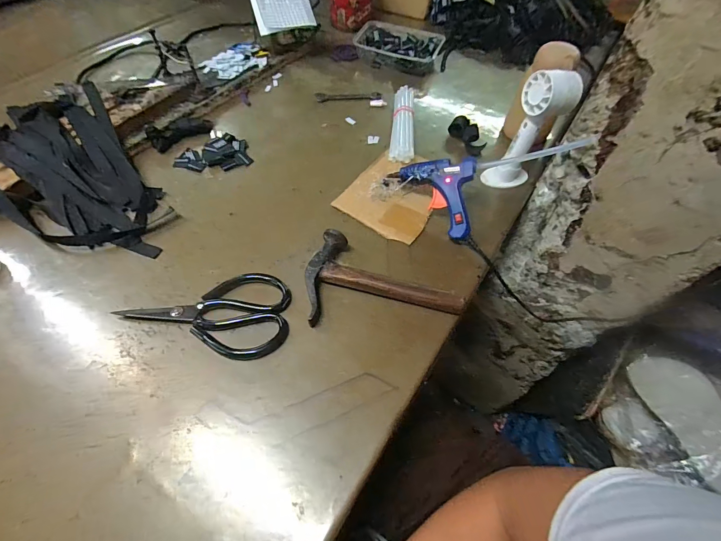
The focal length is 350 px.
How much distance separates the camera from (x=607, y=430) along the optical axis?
631 mm

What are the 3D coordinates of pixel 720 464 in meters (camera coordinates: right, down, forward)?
(0.564, 0.304, 0.553)

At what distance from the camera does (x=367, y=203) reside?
0.51 m

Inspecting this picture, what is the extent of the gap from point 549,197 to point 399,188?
22.1cm

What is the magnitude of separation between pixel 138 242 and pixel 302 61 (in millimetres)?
517

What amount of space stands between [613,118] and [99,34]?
1.36 meters

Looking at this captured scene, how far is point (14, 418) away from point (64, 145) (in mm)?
355

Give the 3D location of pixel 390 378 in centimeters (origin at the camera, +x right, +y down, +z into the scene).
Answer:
(3.1, 11.4, 37.1)

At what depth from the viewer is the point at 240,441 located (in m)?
0.33

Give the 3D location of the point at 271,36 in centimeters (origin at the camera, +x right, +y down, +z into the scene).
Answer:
(-17.2, -45.1, 67.9)

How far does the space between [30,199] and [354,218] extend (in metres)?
0.43

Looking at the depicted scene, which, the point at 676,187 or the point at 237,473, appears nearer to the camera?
the point at 237,473

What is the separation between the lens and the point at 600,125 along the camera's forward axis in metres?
0.36

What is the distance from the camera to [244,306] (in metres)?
0.41

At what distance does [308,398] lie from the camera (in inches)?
14.02

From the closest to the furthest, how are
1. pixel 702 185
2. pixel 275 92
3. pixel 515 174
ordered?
pixel 702 185 → pixel 515 174 → pixel 275 92

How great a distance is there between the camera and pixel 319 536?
0.30 metres

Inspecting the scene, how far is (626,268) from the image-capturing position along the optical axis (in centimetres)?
44.6

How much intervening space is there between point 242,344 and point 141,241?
0.689 ft

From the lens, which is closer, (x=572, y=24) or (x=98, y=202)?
(x=98, y=202)

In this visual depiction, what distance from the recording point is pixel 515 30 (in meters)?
0.78

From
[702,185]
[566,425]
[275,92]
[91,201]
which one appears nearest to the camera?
[702,185]

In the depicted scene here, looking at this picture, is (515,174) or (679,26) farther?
(515,174)
